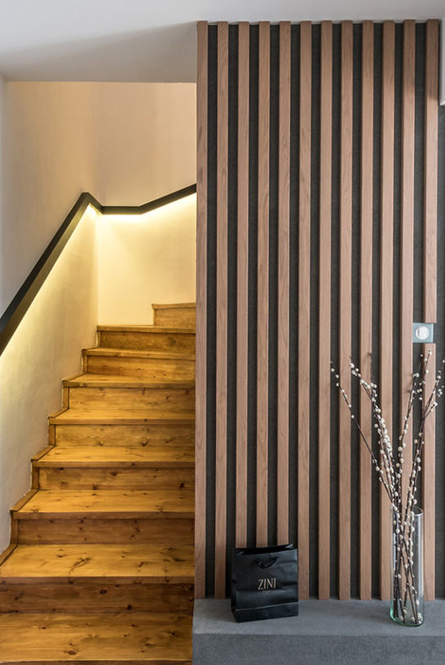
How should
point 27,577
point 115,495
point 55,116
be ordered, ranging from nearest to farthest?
1. point 27,577
2. point 115,495
3. point 55,116

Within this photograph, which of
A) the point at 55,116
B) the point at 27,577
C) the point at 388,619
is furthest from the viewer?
the point at 55,116

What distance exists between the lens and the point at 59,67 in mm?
2601

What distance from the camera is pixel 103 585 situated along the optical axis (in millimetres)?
2513

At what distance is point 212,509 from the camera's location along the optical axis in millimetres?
2256

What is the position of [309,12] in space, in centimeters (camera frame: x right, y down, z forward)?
(31, -114, 219)

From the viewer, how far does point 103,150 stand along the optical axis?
468 centimetres

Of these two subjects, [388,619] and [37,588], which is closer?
[388,619]

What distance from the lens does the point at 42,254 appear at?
3335 mm

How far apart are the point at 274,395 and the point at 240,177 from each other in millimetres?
827

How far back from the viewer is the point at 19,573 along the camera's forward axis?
2525mm

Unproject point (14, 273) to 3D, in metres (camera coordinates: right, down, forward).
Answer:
(-1.00, -0.28, 2.94)

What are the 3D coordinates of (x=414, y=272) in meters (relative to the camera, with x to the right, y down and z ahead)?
(0.72, -0.22, 2.28)

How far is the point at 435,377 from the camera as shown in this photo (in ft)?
7.35

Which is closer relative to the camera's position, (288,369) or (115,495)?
(288,369)

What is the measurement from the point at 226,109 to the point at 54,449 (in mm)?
2061

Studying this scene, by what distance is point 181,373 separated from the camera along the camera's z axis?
3977 millimetres

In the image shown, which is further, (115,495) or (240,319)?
(115,495)

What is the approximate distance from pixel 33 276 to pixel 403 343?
73.9 inches

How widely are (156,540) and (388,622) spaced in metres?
1.19

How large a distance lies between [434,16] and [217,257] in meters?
1.17

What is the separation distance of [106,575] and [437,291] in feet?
5.76

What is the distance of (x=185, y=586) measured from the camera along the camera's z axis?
2513 mm
